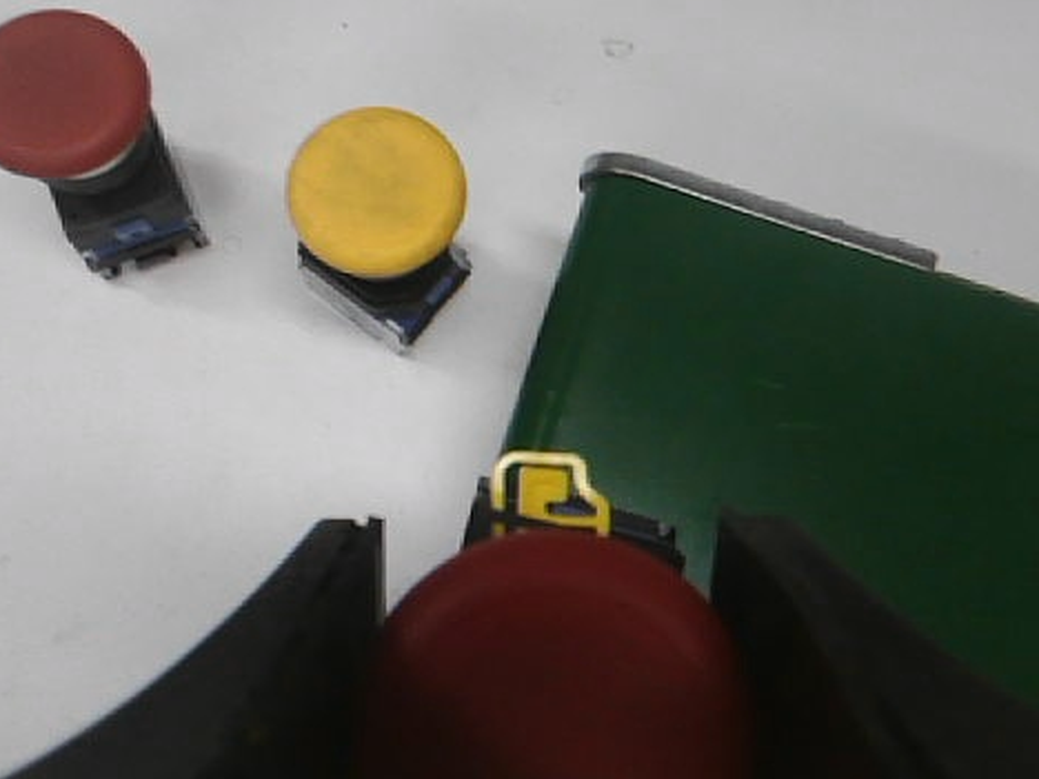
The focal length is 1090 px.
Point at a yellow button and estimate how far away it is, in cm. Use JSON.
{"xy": [374, 178], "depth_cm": 23.2}
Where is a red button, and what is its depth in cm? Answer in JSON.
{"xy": [52, 96], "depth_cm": 22.9}
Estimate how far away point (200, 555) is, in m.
0.28
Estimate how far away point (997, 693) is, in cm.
8.4
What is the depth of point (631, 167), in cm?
24.4
